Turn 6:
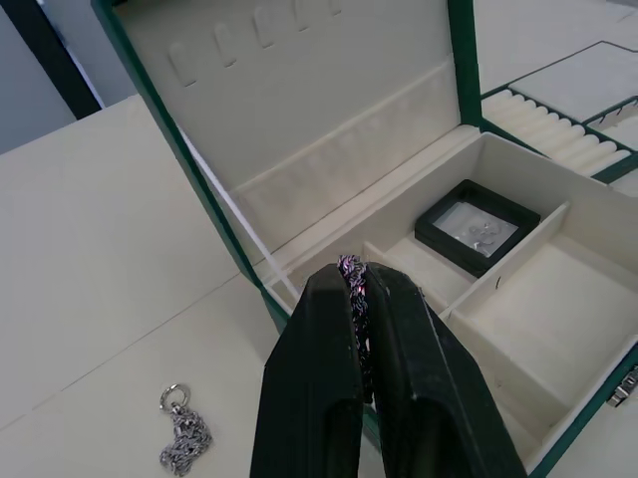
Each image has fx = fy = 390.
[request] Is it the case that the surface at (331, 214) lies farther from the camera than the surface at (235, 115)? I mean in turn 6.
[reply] yes
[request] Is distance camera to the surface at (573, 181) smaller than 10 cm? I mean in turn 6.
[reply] no
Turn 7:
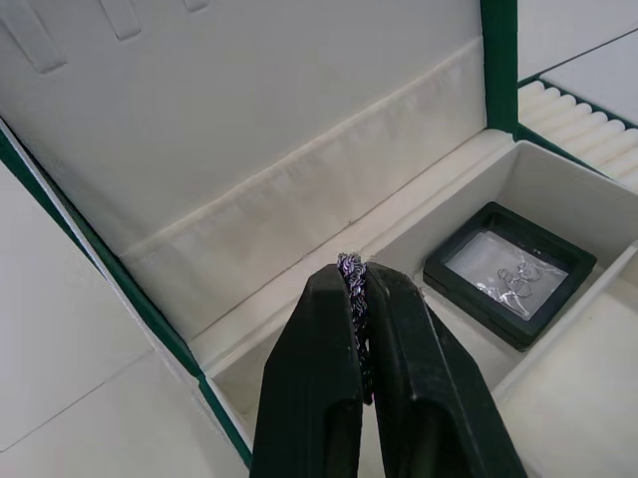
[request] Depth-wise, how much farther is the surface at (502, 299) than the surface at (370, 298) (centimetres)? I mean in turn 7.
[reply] 15.2 cm
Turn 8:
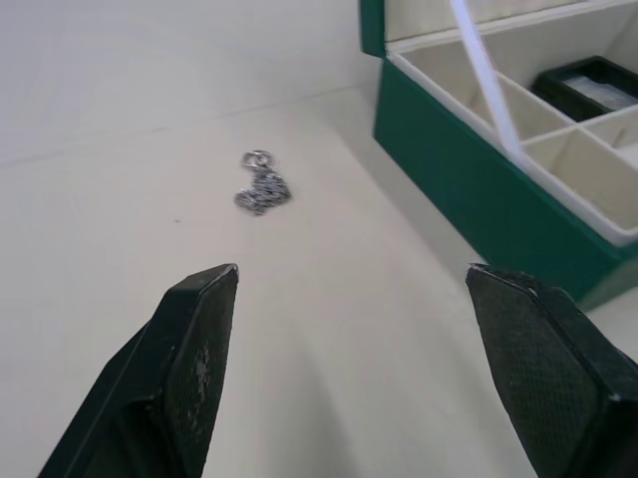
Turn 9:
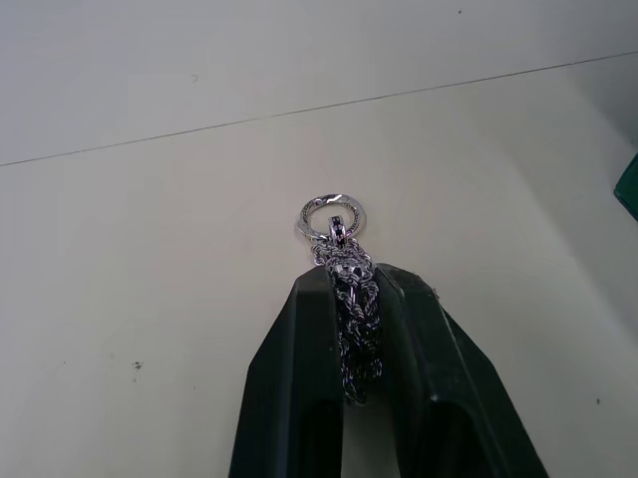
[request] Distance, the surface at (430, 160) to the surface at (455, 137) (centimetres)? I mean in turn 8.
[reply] 2.5 cm
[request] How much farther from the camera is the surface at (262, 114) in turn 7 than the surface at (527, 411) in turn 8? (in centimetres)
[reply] 9.6 cm
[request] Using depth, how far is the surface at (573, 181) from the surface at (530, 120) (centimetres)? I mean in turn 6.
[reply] 14.7 cm
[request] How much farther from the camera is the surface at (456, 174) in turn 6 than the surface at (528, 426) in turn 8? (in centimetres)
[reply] 26.3 cm
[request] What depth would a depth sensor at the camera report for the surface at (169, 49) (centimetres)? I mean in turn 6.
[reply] 19.7 cm
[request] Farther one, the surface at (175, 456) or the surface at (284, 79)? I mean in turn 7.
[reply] the surface at (175, 456)
